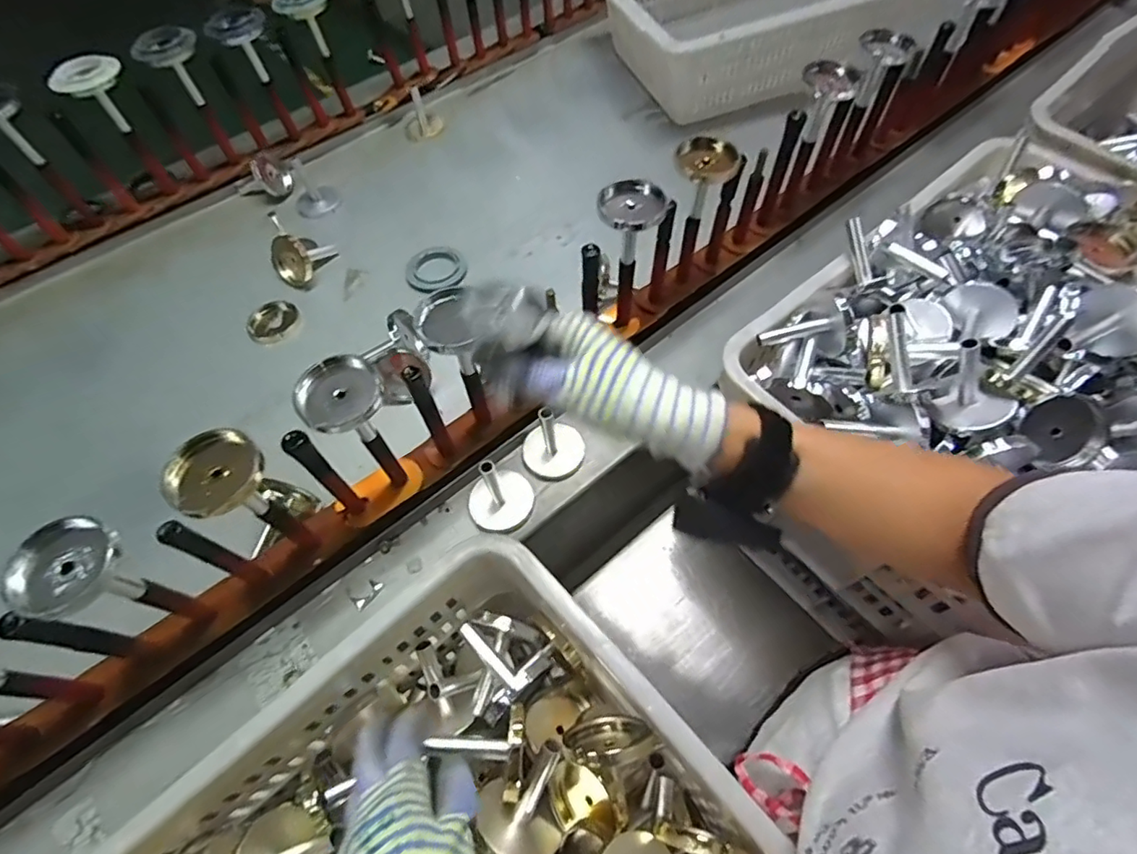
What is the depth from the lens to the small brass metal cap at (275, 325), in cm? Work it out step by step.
Opposite edges: (246, 321), (297, 321)
Physical size parallel to the image plane ≈ 6.6 cm
Size in pixels = 297 - 246 = 51 px
Focal length ≈ 550 px
Distance = focal length · physical size / size in pixels = 550 · 6.6 / 51 = 71.2 cm
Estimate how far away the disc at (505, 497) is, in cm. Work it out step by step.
Opposite edges: (512, 471), (490, 533)
Physical size parallel to the image plane ≈ 6.3 cm
Size in pixels = √((512 - 490)² + (533 - 471)²) = 66 px
Distance = focal length · physical size / size in pixels = 550 · 6.3 / 66 = 52.5 cm
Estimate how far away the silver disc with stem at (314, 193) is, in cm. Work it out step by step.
Opposite edges: (300, 161), (300, 215)
Physical size parallel to the image plane ≈ 8.1 cm
Size in pixels = 215 - 161 = 54 px
Distance = focal length · physical size / size in pixels = 550 · 8.1 / 54 = 82.5 cm
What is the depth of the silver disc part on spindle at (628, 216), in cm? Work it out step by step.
Opposite edges: (631, 179), (631, 263)
Physical size parallel to the image plane ≈ 8.3 cm
Size in pixels = 263 - 179 = 84 px
Distance = focal length · physical size / size in pixels = 550 · 8.3 / 84 = 54.3 cm
